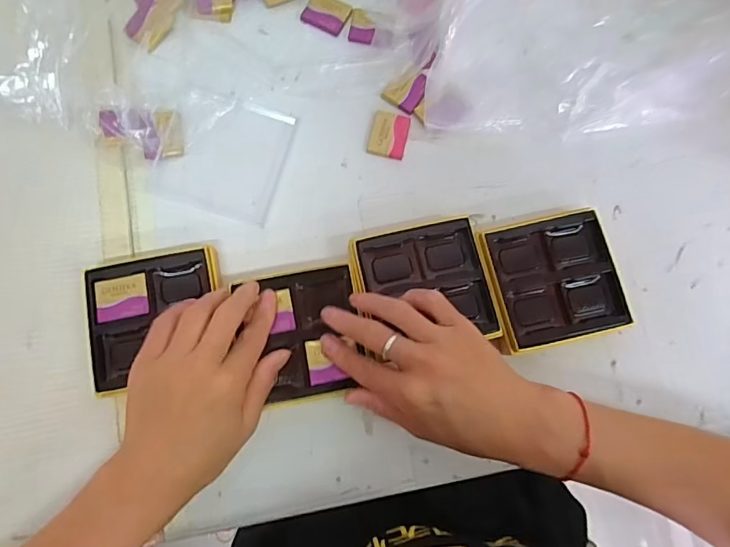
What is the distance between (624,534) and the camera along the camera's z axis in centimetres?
48.9

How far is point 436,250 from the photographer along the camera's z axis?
14.89 inches

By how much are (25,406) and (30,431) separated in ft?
0.064

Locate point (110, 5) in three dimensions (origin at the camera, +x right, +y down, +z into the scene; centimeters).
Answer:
(-23.2, -24.3, 40.7)

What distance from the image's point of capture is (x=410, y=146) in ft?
1.354

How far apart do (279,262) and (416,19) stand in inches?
9.83

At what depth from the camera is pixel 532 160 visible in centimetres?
41.7

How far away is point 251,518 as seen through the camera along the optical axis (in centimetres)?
36.0

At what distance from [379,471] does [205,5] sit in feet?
1.393

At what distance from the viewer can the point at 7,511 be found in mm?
345

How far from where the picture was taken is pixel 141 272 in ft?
1.157

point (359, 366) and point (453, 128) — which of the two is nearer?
point (359, 366)

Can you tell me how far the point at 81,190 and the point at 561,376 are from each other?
1.378ft

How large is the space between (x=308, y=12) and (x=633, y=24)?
30.4cm

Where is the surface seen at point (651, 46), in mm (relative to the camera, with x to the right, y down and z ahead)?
(262, -209, 441)

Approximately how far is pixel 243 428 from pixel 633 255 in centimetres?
34.4

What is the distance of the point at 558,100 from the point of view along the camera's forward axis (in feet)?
1.376

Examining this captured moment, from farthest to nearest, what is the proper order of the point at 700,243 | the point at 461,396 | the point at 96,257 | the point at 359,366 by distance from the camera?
the point at 700,243 → the point at 96,257 → the point at 359,366 → the point at 461,396

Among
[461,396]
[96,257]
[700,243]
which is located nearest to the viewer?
[461,396]

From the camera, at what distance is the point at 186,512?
349 millimetres

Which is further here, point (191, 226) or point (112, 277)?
point (191, 226)

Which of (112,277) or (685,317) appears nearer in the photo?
(112,277)

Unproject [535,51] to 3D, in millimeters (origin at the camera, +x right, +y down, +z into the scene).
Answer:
(154, -201, 429)
